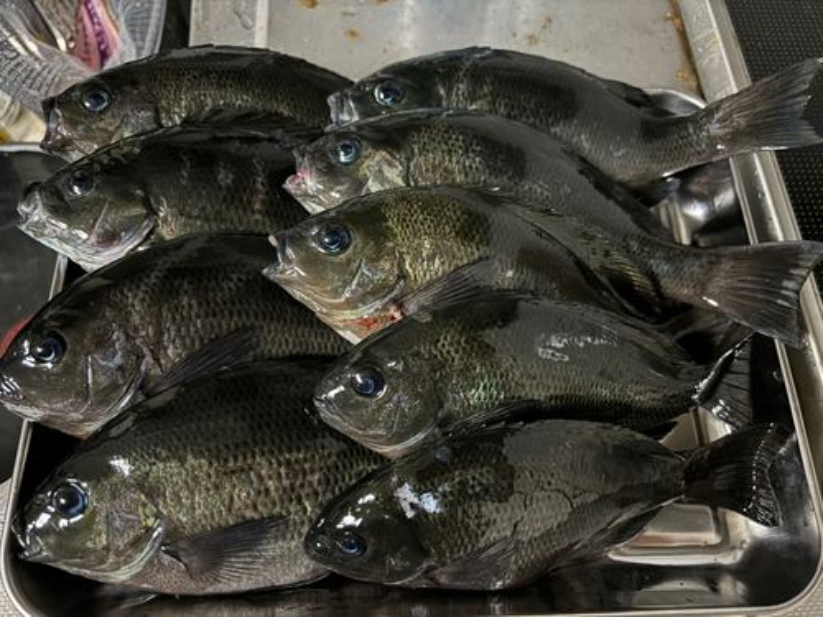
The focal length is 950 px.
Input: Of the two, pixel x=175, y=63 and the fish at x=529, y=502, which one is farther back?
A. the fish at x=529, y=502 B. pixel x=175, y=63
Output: B
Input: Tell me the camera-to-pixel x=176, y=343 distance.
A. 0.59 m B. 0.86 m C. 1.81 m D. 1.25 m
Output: A
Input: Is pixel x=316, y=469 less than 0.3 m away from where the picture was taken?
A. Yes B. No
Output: B
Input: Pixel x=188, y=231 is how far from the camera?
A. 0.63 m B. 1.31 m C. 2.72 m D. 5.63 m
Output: A
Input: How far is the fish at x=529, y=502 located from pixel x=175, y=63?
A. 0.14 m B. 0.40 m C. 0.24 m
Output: B
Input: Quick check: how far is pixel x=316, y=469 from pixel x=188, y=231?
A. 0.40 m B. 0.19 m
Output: B
